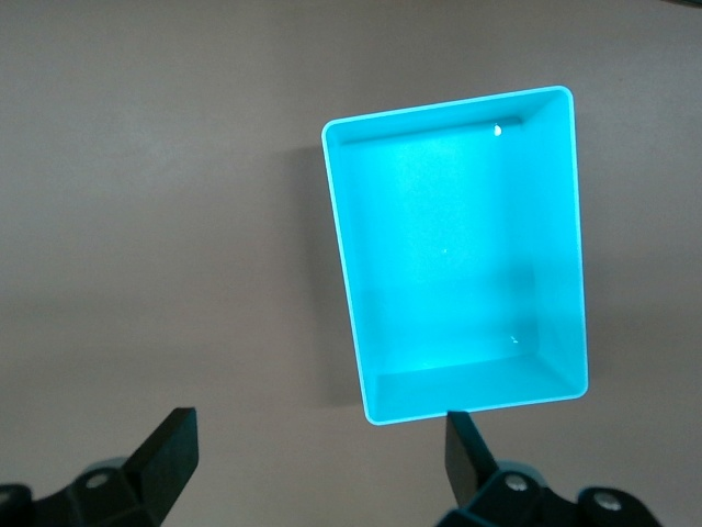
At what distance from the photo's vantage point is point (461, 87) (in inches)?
19.01

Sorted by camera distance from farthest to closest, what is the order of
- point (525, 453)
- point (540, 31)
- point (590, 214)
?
1. point (525, 453)
2. point (590, 214)
3. point (540, 31)

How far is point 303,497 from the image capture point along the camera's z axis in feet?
1.853

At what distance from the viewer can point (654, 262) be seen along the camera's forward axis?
0.512m

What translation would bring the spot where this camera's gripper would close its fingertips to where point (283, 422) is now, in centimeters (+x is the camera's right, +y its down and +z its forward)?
(-8.0, 14.4, 38.5)

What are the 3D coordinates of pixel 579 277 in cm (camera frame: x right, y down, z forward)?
(22.0, 1.2, 41.0)

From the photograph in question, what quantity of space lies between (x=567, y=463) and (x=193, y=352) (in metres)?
0.507

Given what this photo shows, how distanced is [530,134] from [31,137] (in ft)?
1.904

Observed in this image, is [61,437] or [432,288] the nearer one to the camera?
[432,288]

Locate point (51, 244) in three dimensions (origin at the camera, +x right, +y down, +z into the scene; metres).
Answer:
(-0.373, -0.026, 0.518)

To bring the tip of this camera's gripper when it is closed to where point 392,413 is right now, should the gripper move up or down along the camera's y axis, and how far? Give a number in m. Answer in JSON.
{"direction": "down", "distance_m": 0.097}

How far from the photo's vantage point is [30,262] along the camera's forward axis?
1.714 ft

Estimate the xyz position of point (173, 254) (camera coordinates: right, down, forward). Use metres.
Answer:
(-0.220, -0.014, 0.518)

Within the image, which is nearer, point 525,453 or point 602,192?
point 602,192

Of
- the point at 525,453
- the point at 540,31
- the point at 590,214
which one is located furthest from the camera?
the point at 525,453

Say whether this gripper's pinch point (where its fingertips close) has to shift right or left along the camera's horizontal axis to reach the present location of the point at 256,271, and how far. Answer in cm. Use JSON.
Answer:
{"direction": "left", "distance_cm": 10.9}

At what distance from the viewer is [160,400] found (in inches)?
21.58

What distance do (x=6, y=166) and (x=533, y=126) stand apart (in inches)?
24.22

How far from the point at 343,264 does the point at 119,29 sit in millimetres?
377

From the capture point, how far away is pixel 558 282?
1.485 feet

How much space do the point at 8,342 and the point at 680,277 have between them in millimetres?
847

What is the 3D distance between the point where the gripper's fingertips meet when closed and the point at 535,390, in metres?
0.358

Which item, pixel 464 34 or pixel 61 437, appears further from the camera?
pixel 61 437

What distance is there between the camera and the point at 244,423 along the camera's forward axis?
0.551 meters

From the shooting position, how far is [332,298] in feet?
1.718

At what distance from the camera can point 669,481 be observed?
0.554m

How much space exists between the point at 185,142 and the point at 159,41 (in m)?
0.115
